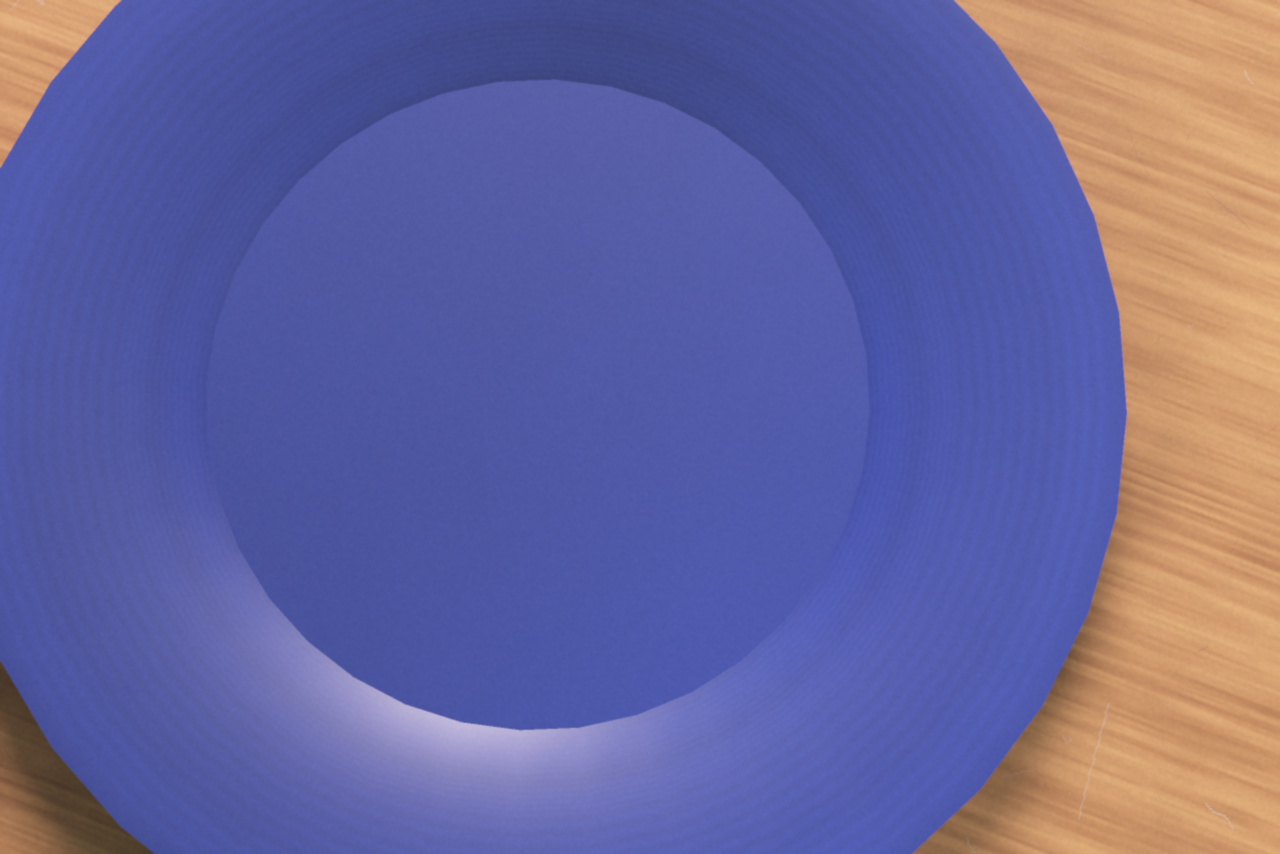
distance from camera to the plate at pixel [546, 422]? Answer in a sentence. Answer: The camera sees the plate at pixel [546, 422] at a depth of 0.516 metres.
Tell me if pixel [320, 611] is nearer to the camera than 0.21 metres. True or false? Answer: False
Give me the range from the camera to pixel [1206, 781]. Answer in a sentence. Answer: From where the picture was taken, pixel [1206, 781] is about 0.507 metres away.
please estimate depth for pixel [456, 754]
Answer in a sentence. Answer: The range from the camera to pixel [456, 754] is 0.502 metres.
Measure pixel [1206, 781] to pixel [433, 465], straight line. Answer in a sentence. Answer: In the real scene, pixel [1206, 781] and pixel [433, 465] are separated by 0.157 metres, point to point.
